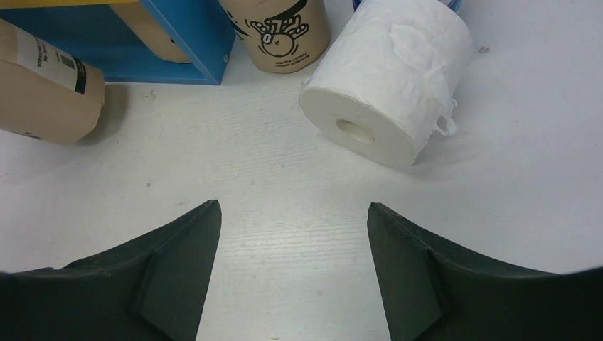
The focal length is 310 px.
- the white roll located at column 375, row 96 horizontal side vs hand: right
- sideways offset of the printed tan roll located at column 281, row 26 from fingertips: left 13 millimeters
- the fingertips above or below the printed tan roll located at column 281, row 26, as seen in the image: below
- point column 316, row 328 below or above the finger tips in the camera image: below
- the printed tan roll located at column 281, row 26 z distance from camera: 297 millimeters
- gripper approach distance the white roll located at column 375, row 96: 91 millimeters
